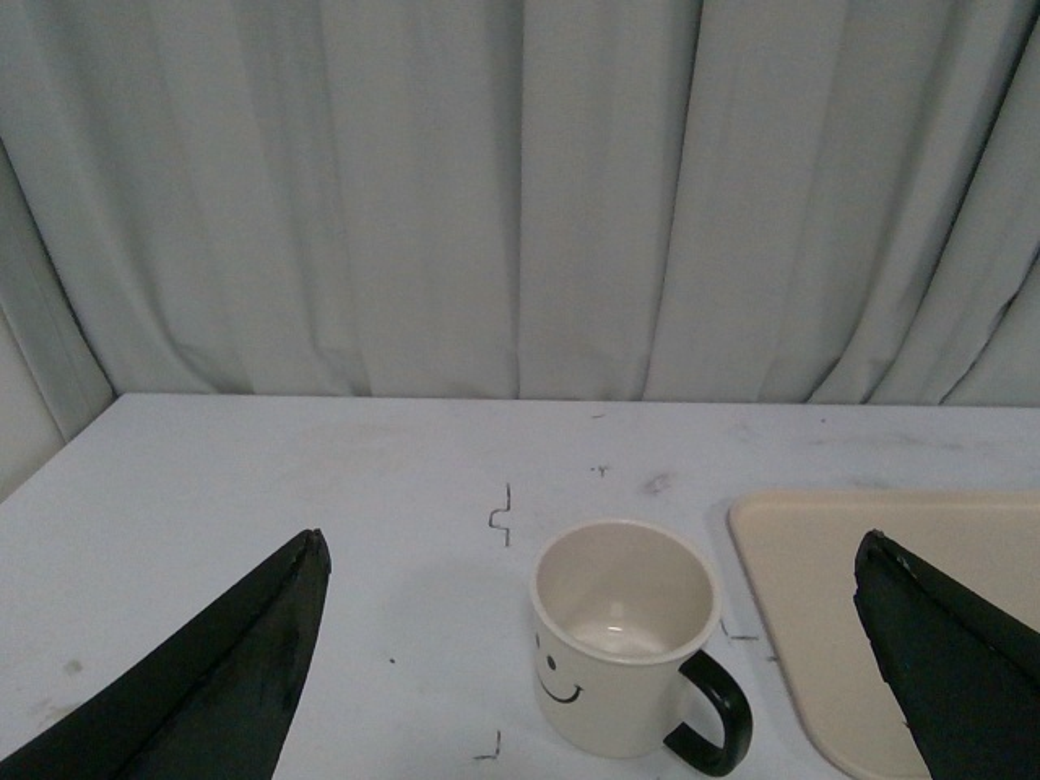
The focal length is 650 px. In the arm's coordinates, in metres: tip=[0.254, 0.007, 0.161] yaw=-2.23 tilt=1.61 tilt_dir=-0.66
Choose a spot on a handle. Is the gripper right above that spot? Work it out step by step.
Handle: at (702, 670)
Where the gripper would land: below the picture
Offset right in the picture ≈ 0.077 m
Offset up in the picture ≈ 0.118 m
Picture right, in the arm's axes = (cos(yaw), sin(yaw)) = (cos(-2.23), sin(-2.23)) = (-0.612, -0.790)
Picture up, in the arm's axes = (-sin(yaw), cos(yaw)) = (0.790, -0.612)
Move = offset right × picture right + offset up × picture up = 0.077 × (-0.612, -0.790) + 0.118 × (0.790, -0.612) = (0.046, -0.133) m
New position = tip + move = (0.254, 0.007) + (0.046, -0.133) = (0.300, -0.126) m
Distance to move = √(0.046² + (-0.133)²) = 0.141 m
Lined up (within 0.02 m)? 0.141 ≥ 0.02, so no
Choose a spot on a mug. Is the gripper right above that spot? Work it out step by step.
Mug: at (623, 592)
Where the gripper would land: below the picture
Offset right in the picture ≈ 0.057 m
Offset up in the picture ≈ 0.205 m
Picture right, in the arm's axes = (cos(yaw), sin(yaw)) = (cos(-2.23), sin(-2.23)) = (-0.612, -0.790)
Picture up, in the arm's axes = (-sin(yaw), cos(yaw)) = (0.790, -0.612)
Move = offset right × picture right + offset up × picture up = 0.057 × (-0.612, -0.790) + 0.205 × (0.790, -0.612) = (0.127, -0.170) m
New position = tip + move = (0.254, 0.007) + (0.127, -0.170) = (0.381, -0.163) m
Distance to move = √(0.127² + (-0.170)²) = 0.212 m
Lined up (within 0.02 m)? 0.212 ≥ 0.02, so no
